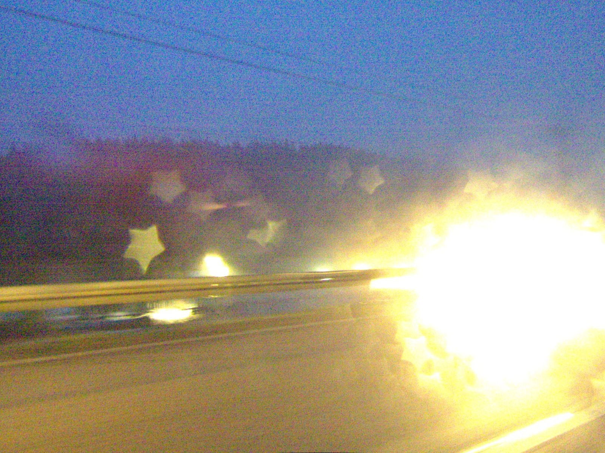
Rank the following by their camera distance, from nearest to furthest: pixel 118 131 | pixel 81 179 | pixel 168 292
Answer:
1. pixel 168 292
2. pixel 81 179
3. pixel 118 131

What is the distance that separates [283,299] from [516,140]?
2067 centimetres

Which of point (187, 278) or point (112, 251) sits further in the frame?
point (112, 251)

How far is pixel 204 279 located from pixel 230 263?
49cm

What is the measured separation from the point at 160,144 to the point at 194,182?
9.03ft

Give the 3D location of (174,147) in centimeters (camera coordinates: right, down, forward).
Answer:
(-770, -458, 2299)

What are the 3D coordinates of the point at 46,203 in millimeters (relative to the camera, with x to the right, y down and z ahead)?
(-14420, -1246, 21919)

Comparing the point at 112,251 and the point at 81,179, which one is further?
the point at 112,251

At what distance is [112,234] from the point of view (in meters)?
21.2

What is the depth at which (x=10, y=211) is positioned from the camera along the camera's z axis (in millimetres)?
17292

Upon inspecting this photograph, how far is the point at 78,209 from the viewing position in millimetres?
22823

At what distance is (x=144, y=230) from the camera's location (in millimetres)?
23179

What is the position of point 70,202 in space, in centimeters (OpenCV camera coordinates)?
(-1433, -144, 2389)

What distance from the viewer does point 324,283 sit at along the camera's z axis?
702 cm

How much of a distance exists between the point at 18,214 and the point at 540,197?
69.5 ft

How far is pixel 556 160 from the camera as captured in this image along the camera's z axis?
57.7 ft

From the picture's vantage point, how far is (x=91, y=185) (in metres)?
20.2

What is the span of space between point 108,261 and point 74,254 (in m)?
2.68

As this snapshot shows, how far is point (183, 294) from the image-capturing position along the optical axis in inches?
231

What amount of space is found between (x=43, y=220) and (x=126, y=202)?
3.93 meters

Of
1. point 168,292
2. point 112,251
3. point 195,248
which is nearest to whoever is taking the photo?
point 168,292

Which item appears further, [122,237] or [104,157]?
[122,237]

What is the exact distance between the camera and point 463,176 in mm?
9558
